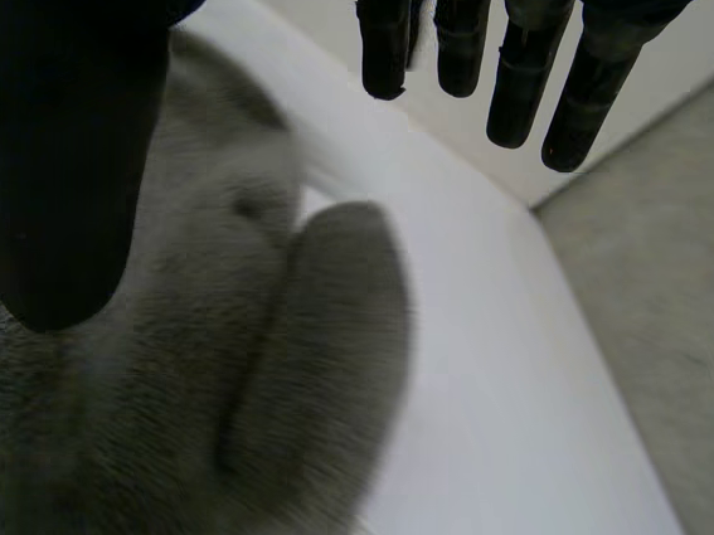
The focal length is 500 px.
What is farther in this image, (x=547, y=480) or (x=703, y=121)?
(x=703, y=121)

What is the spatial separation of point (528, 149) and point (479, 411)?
1.658 ft

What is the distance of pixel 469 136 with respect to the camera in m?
0.75

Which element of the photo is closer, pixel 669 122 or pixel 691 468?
pixel 691 468

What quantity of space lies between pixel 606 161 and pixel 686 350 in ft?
1.12

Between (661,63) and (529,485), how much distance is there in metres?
0.61

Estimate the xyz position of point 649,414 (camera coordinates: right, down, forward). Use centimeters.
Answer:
(36.1, 18.2, 60.3)

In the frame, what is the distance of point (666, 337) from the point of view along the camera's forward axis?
2.042ft

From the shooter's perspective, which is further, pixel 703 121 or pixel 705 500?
pixel 703 121

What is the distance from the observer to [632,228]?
71.9 centimetres

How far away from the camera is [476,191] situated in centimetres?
73.0

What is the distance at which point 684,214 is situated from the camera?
26.29 inches

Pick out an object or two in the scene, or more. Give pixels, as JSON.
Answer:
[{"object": "towel", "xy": [255, 387]}]

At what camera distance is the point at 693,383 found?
0.58 m

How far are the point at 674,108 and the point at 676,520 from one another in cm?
57.0

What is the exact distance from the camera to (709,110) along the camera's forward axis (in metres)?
0.70

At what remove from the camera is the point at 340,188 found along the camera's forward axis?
0.47 meters

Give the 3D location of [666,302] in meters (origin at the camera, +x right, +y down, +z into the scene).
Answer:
(0.405, 0.046, 0.639)
